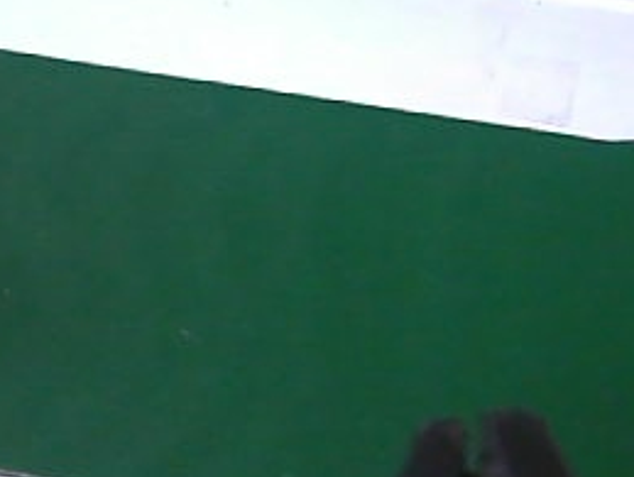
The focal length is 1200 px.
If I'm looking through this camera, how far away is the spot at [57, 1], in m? 0.559 m
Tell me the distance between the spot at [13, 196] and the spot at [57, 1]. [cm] 20.8 cm
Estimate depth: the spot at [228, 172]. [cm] 37.6 cm
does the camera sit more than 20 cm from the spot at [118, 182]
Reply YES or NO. YES
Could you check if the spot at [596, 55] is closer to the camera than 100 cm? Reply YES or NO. YES
